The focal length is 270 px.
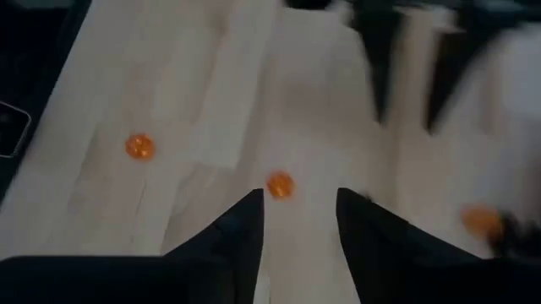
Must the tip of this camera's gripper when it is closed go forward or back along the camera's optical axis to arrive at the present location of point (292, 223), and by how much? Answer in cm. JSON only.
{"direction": "forward", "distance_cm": 12.1}

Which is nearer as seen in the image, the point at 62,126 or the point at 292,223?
the point at 292,223

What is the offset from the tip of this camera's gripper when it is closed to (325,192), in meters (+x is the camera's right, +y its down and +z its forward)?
(0.034, 0.014, 0.126)

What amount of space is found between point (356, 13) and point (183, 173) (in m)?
0.18

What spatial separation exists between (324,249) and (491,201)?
14.9 centimetres

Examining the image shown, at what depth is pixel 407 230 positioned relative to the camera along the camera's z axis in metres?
0.07

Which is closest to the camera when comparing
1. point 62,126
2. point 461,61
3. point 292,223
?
point 461,61

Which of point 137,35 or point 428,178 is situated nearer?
point 428,178

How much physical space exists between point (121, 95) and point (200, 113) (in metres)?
0.08

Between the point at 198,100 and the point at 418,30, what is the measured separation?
227 millimetres

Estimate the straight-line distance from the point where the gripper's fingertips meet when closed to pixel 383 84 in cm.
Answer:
12.2

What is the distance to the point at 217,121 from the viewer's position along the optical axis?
9.93 inches

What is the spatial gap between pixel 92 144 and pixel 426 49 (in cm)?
32.9

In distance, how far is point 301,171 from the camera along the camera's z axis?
0.24 m

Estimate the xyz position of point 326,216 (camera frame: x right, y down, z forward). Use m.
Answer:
(0.045, 0.053, 0.230)

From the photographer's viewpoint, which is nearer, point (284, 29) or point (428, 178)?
point (428, 178)

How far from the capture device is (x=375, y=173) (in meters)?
0.24

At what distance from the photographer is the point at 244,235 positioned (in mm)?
69

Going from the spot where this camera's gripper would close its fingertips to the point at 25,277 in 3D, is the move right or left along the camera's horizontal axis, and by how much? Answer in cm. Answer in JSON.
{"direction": "left", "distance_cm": 4.3}

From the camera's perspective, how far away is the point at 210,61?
0.27 meters

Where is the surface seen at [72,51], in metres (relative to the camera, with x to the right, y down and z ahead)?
(-0.201, -0.103, 0.272)

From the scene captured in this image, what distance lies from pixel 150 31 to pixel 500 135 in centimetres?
34.8

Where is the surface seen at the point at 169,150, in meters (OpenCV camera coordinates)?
(-0.093, -0.003, 0.247)

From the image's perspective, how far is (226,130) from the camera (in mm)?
250

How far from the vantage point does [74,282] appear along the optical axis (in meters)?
0.04

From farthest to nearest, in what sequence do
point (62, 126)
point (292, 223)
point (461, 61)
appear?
point (62, 126) > point (292, 223) > point (461, 61)

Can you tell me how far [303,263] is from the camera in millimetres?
222
